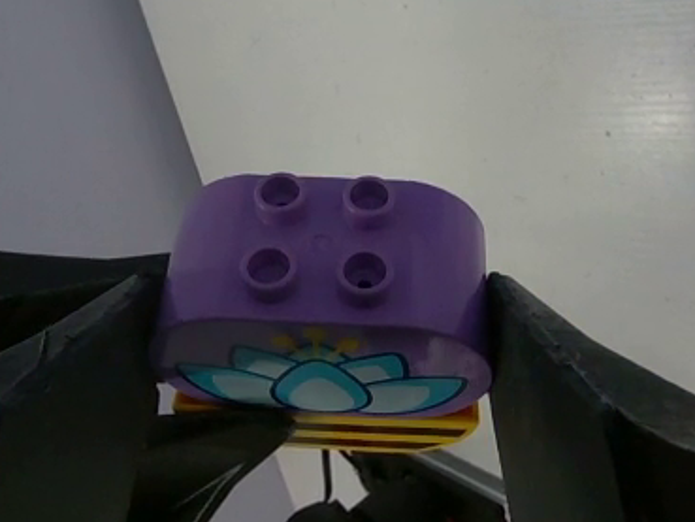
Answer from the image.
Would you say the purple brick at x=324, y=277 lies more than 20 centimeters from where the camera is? No.
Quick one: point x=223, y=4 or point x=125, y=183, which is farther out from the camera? Point x=125, y=183.
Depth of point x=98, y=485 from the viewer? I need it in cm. 11.3 centimeters.
